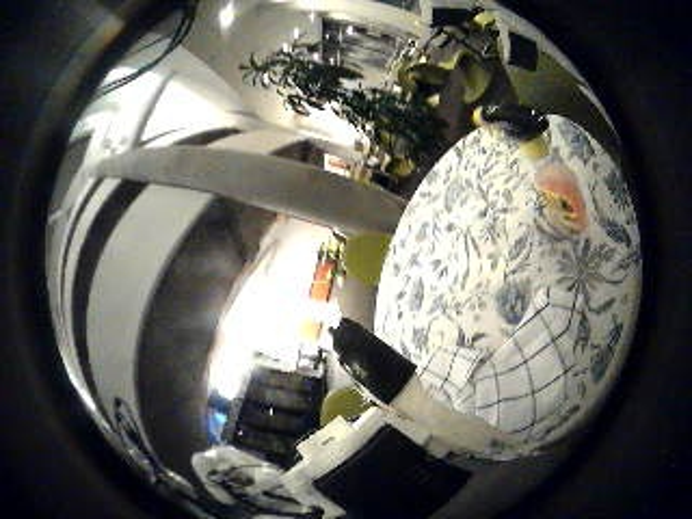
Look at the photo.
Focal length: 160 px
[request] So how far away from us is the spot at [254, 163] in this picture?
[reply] Approx. 1.47 m.
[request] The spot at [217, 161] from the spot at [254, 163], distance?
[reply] Approx. 0.50 m.
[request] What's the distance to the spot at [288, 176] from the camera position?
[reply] Approx. 1.56 m.
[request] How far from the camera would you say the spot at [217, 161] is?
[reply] Approx. 1.40 m.
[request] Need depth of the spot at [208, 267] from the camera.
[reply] Approx. 1.77 m.
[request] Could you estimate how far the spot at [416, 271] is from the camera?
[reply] Approx. 0.54 m.
